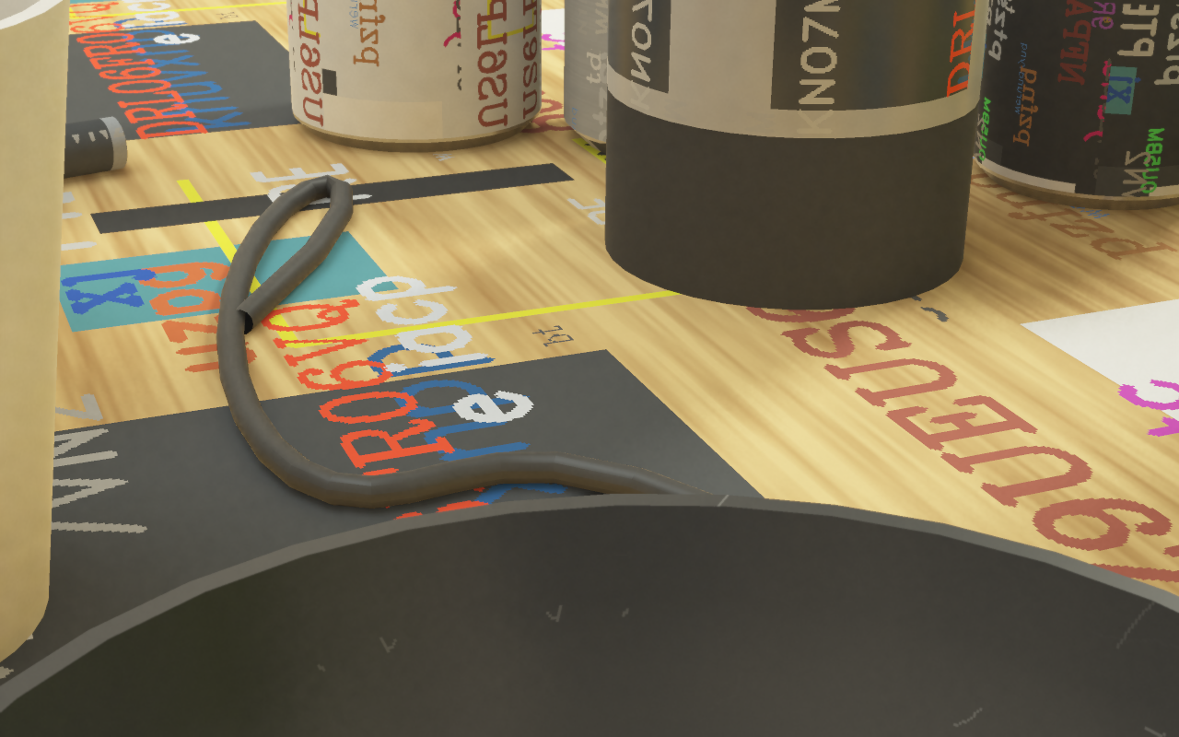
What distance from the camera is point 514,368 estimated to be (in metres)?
0.384

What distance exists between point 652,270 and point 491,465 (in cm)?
11.0

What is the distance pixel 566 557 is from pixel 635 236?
0.718 ft

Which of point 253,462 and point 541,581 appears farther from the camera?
point 253,462

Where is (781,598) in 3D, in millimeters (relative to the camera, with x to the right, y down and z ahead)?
(23, 27, 219)

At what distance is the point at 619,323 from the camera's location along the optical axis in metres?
0.407

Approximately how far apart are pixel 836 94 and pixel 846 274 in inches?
1.64

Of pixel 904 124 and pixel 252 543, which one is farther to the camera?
pixel 904 124

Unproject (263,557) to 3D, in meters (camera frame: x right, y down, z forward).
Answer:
(-0.036, 0.021, 0.206)

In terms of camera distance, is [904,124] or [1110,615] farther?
[904,124]

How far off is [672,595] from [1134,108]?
11.59 inches

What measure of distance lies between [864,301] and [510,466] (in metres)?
0.120

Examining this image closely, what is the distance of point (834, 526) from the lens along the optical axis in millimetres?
217

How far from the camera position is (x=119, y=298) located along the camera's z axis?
41.7 cm

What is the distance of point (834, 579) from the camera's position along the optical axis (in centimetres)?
21.8

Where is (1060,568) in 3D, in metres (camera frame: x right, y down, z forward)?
(0.053, 0.022, 0.206)

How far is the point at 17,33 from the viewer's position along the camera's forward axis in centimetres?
24.0

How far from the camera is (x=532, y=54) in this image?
53.3 centimetres

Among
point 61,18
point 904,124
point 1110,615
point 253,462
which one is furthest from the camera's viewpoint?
point 904,124

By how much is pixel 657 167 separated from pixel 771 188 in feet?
0.093

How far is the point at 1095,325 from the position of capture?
0.409 m

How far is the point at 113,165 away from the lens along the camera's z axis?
50.0 centimetres

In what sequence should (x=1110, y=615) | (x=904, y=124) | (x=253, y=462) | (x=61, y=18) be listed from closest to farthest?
(x=1110, y=615) → (x=61, y=18) → (x=253, y=462) → (x=904, y=124)
